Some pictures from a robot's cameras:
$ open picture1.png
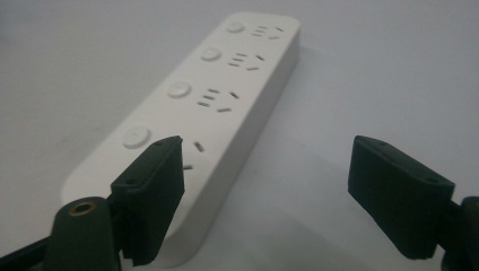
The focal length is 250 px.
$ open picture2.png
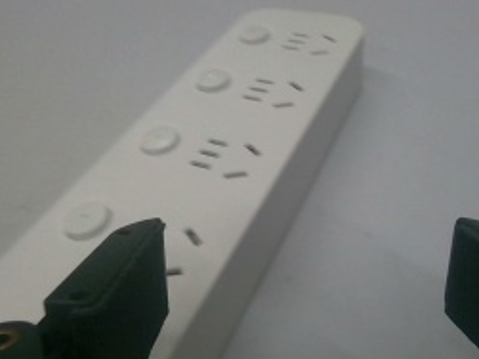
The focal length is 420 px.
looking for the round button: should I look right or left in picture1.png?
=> Left.
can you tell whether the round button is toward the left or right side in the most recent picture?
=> Left.
